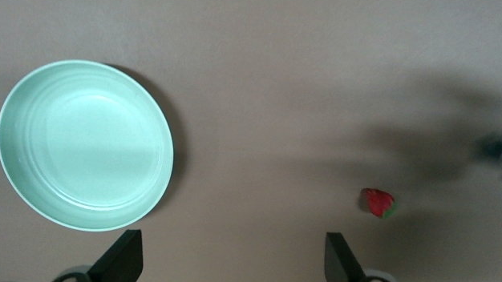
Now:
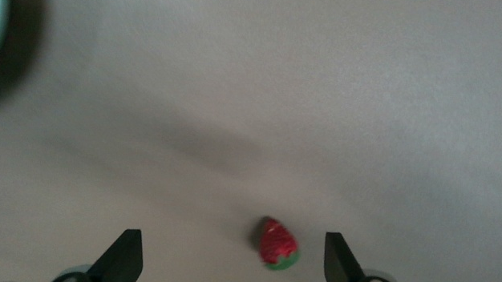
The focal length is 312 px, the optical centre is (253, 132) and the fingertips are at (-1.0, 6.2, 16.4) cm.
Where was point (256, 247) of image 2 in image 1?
[366, 209]
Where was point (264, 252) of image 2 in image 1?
[373, 211]
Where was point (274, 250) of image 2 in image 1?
[379, 206]
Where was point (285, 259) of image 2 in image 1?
[389, 209]
